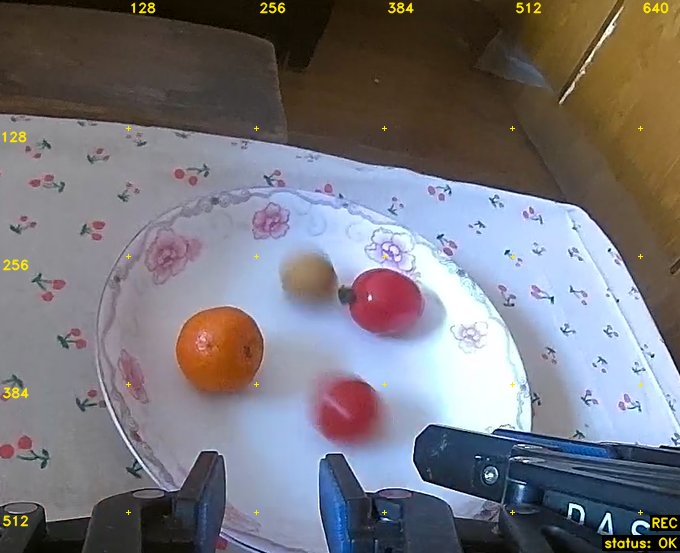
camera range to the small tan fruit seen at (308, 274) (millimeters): 276
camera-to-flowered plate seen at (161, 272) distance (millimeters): 246
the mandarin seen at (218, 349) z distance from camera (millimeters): 216
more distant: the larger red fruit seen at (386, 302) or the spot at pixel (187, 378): larger red fruit seen at (386, 302)
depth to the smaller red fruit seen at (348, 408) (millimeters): 234
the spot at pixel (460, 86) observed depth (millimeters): 1191
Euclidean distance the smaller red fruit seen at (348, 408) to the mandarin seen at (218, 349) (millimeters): 58
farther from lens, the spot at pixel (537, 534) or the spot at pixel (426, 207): spot at pixel (426, 207)
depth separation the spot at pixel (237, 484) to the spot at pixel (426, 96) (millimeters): 891
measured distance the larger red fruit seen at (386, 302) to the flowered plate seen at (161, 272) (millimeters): 101
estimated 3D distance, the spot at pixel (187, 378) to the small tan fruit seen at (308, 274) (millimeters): 79
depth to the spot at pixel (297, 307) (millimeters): 276
